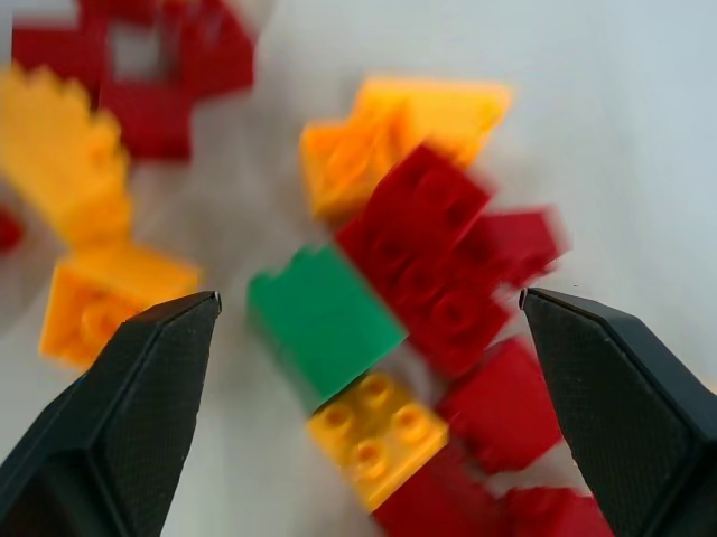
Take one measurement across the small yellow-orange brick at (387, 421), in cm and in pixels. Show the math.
Physical size ≈ 2.9 cm
Endpoints: (340, 466), (414, 397)
Size in the image = sqrt((414 - 340)^2 + (466 - 397)^2) = 101 px
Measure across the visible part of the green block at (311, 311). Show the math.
Physical size ≈ 3.8 cm
Endpoints: (280, 270), (359, 375)
Size in the image = sqrt((359 - 280)^2 + (375 - 270)^2) = 131 px
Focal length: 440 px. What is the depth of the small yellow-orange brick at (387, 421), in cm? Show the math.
Depth = focal length * physical size / size in the image = 440 * 2.9 / 101 = 12.6 cm
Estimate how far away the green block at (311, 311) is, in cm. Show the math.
Depth = focal length * physical size / size in the image = 440 * 3.8 / 131 = 12.8 cm
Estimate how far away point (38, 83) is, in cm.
13.6
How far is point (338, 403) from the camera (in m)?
0.129
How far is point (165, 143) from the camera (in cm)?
15.4
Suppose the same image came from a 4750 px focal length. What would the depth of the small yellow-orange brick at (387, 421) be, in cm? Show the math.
Depth = focal length * physical size / size in the image = 4750 * 2.9 / 101 = 136.4 cm
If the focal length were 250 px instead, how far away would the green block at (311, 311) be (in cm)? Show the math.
Depth = focal length * physical size / size in the image = 250 * 3.8 / 131 = 7.3 cm
